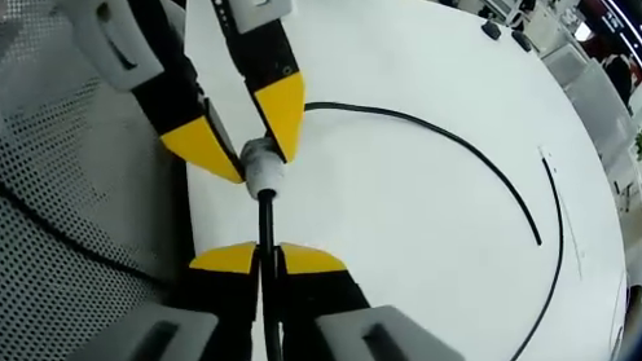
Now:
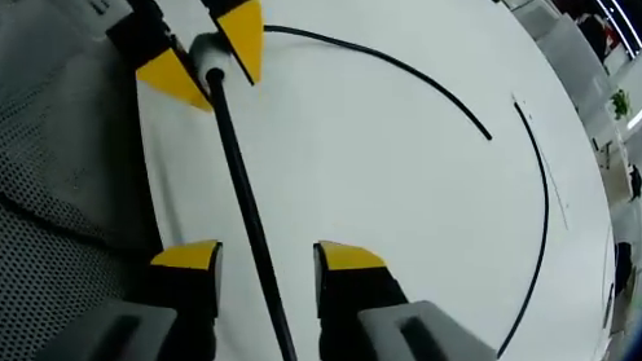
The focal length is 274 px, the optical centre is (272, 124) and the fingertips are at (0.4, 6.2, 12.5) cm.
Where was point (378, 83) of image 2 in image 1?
[414, 151]
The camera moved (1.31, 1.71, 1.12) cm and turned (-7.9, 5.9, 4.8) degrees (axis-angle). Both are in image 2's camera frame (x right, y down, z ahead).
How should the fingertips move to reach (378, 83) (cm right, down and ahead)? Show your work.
Match in image 1: (414, 151)
Lens distortion: too large to triangulate
Estimated depth: about 28.1 cm
Right of the camera: about 11.6 cm
Down from the camera: about -4.5 cm
Offset = (right, down, depth) - fingertips = (11.6, -4.5, 28.1) - (0.4, 6.2, 12.5) = (11.2, -10.7, 15.6) cm
Between the fingers? no
